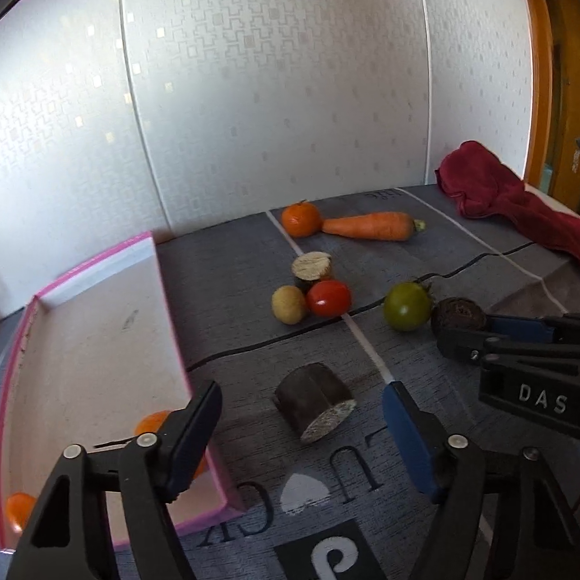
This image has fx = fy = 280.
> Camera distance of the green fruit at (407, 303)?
approximately 16.4 centimeters
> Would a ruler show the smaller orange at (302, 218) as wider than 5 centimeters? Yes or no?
no
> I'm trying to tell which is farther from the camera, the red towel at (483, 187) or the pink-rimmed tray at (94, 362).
the red towel
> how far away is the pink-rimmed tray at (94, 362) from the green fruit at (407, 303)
approximately 24.4 centimeters
